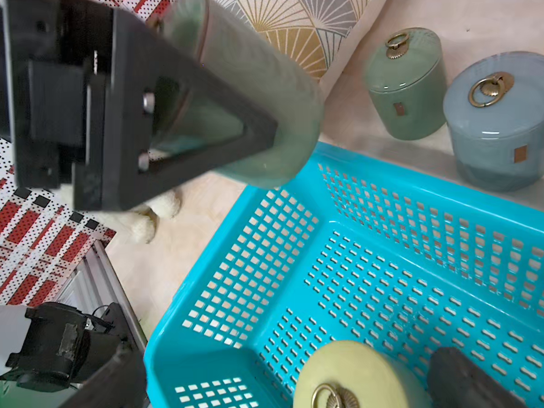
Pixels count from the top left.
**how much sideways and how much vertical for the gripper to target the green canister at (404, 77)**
11.8 cm right, 5.3 cm up.

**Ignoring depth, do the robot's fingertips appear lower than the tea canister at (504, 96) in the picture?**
Yes.

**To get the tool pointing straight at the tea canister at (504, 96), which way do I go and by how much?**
16.7 cm right, 4.9 cm up.

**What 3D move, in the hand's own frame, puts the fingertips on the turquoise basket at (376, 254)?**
9.8 cm right, 10.7 cm down, 20.7 cm forward.

